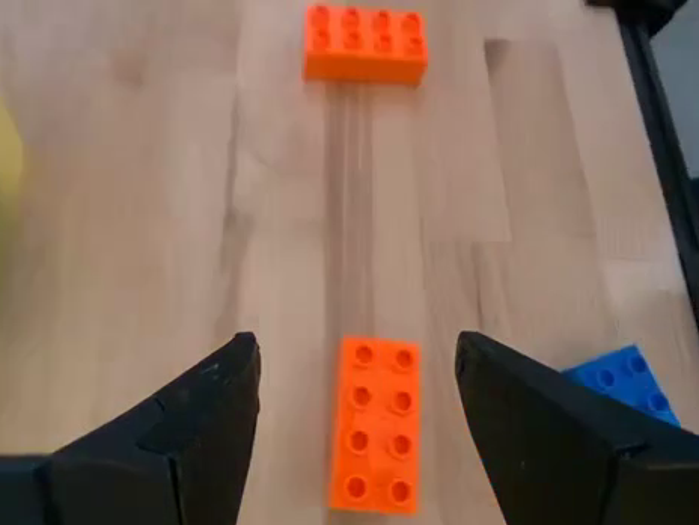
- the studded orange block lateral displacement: right: 0.013 meters
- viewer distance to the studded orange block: 0.179 meters
